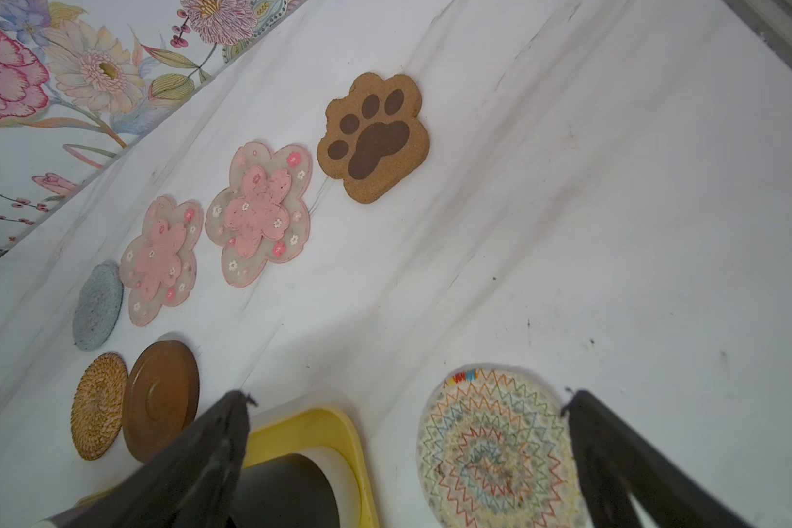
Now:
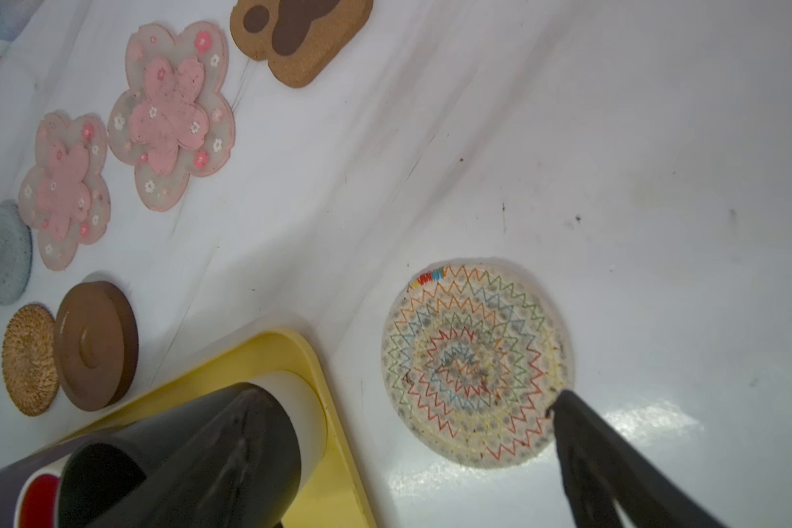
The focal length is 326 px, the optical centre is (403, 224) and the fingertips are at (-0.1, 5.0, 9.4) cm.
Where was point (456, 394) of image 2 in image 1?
[483, 491]
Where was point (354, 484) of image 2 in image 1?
out of view
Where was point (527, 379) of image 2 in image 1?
[548, 486]
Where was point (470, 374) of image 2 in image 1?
[497, 473]
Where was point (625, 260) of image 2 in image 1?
[634, 384]
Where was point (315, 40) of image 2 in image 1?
[382, 171]
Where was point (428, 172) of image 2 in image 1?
[466, 286]
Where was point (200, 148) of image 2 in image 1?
[279, 240]
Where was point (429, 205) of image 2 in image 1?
[466, 313]
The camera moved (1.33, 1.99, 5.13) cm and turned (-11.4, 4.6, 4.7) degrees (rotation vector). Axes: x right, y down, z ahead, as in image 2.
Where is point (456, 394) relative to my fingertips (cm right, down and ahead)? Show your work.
Match in image 1: (483, 491)
Lens distortion: small
With the camera's turn undone = (483, 491) rotated by (11.4, -4.6, -4.7) degrees = (464, 388)
Shift in x = 464 - 456 = 8 px, too small to triangulate
Depth by eye: about 18.3 cm
Right of the camera: about 3.0 cm
Down from the camera: about 8.9 cm
From the fingertips = (right, down, depth) - fingertips = (3.0, 8.9, 18.3) - (-0.1, 5.0, 9.4) = (3.1, 3.9, 8.9) cm
Between the fingers? no
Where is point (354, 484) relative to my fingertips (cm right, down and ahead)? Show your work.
Match in image 1: out of view, so can't triangulate
Depth by eye: about 19.3 cm
Right of the camera: about -2.9 cm
Down from the camera: about 14.5 cm
From the fingertips = (right, down, depth) - fingertips = (-2.9, 14.5, 19.3) - (-0.1, 5.0, 9.4) = (-2.8, 9.5, 9.9) cm
Between the fingers? no
